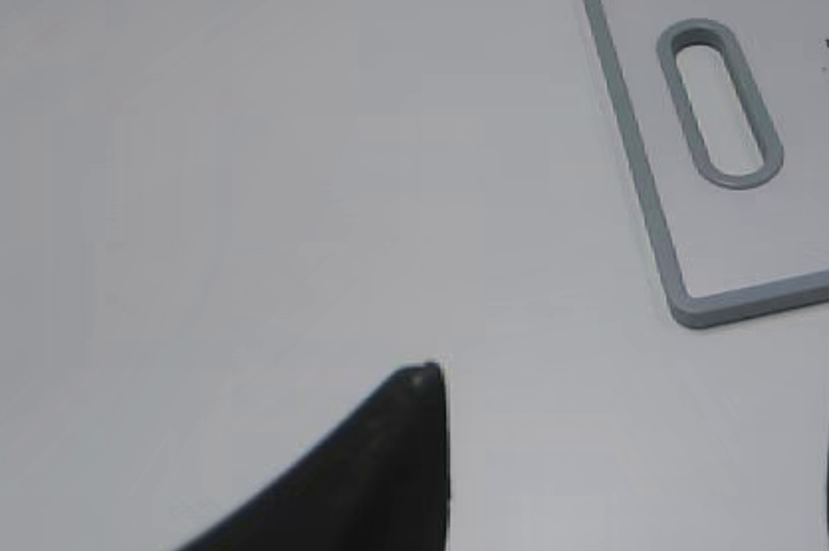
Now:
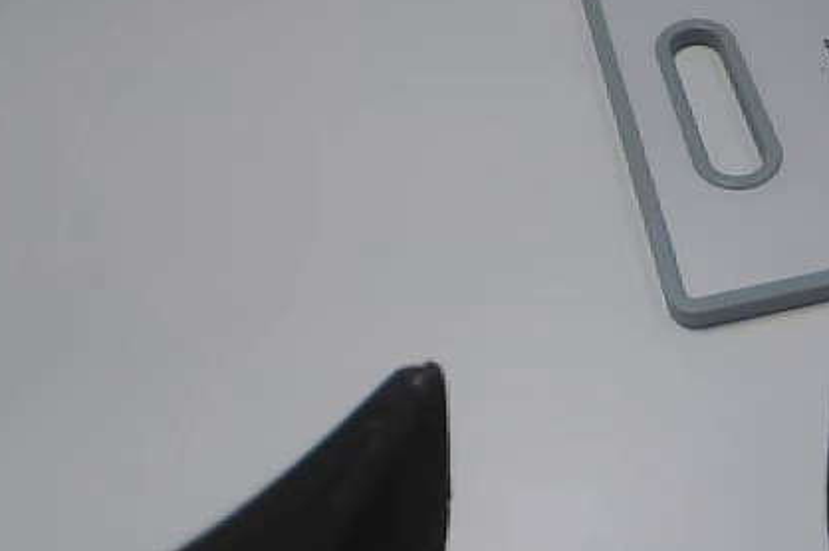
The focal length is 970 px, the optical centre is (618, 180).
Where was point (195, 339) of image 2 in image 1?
[194, 339]
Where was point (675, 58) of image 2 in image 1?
[676, 57]
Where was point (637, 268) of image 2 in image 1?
[638, 268]
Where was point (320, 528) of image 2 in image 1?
on the gripper
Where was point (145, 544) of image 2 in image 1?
[143, 544]
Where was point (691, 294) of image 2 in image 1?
[692, 294]
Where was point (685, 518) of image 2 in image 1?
[686, 518]
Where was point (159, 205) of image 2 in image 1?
[158, 204]
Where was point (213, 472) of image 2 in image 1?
[211, 472]
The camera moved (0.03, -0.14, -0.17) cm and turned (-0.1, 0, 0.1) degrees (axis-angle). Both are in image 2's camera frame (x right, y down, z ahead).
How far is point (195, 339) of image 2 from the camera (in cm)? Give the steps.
Match in image 1: (194, 339)
Lens distortion: small
Corrected for the turn = (194, 339) rotated by (0.1, 0, -0.1) degrees = (194, 338)
Disparity in x = 194 - 195 = -1 px, too small to triangulate
Depth by eye ≈ 40.1 cm
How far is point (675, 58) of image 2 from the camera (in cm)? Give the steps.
Match in image 1: (676, 57)
Lens distortion: small
Corrected for the turn = (676, 57) rotated by (0.1, 0, -0.1) degrees = (676, 55)
Disparity in y = 55 - 58 = -3 px, too small to triangulate
Depth by eye ≈ 48.3 cm
